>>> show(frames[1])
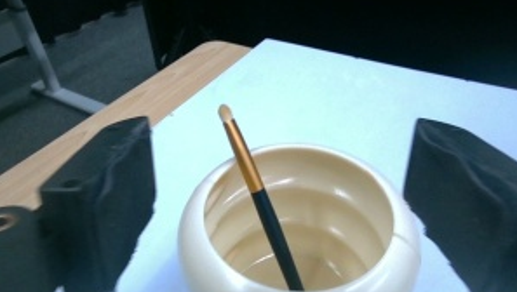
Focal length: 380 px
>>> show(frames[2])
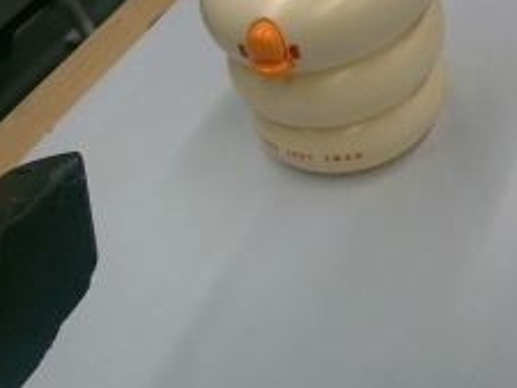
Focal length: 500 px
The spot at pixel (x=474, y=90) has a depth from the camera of 25.9 cm.
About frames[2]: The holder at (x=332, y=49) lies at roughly 18.7 cm from the camera.
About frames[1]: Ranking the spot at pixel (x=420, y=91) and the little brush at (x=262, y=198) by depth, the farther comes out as the spot at pixel (x=420, y=91).
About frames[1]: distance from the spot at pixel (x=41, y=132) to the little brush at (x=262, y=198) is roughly 152.9 cm
